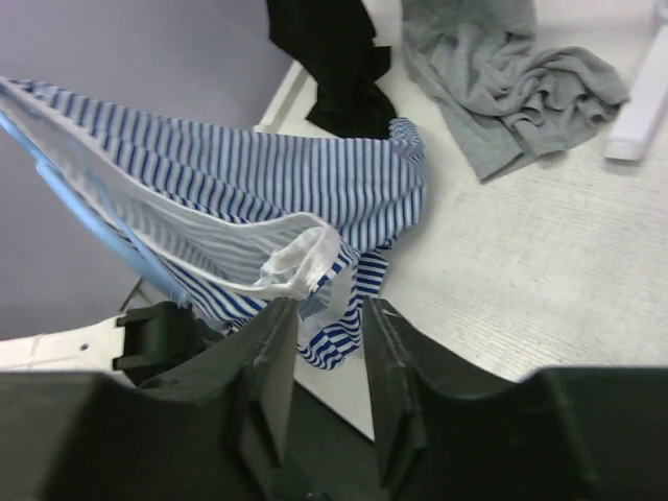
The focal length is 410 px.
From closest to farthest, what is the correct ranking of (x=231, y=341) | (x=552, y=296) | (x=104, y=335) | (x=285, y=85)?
(x=231, y=341) → (x=552, y=296) → (x=104, y=335) → (x=285, y=85)

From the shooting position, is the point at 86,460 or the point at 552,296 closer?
the point at 86,460

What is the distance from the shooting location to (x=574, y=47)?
16.81 inches

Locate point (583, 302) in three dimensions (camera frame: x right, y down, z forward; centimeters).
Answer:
(21.9, 4.6, 35.3)

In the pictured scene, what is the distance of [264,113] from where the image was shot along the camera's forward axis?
30.55 inches

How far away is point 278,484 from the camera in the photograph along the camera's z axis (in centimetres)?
42.2

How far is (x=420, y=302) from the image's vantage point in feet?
1.419

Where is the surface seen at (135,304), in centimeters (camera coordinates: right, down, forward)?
(-33.4, 9.4, 69.4)

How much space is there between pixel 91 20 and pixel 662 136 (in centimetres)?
67.9

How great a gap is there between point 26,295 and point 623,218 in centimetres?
74.6

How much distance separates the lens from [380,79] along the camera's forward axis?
623 mm

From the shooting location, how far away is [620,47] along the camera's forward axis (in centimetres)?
44.1

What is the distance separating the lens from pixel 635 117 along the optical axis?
0.378 m

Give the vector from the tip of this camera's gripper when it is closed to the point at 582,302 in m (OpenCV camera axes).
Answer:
(0.221, 0.027, 0.204)

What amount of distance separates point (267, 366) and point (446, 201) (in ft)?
1.342

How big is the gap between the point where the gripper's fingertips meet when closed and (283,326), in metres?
0.028

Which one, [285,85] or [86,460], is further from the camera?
[285,85]

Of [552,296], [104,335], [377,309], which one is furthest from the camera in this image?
[104,335]

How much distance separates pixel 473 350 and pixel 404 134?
0.838ft

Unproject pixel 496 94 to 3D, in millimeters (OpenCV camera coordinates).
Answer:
(179, -168, 444)

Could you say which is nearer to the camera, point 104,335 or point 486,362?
point 486,362

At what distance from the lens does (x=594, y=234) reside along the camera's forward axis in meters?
0.372

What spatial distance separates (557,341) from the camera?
35.0 cm

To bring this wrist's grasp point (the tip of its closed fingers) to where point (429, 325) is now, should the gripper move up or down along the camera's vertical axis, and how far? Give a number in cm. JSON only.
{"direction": "down", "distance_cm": 5.8}

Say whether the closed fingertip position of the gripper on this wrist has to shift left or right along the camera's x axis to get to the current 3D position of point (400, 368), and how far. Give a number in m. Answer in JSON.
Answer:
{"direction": "right", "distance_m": 0.017}

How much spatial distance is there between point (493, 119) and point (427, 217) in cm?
13.4

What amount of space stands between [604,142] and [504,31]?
17.4 centimetres
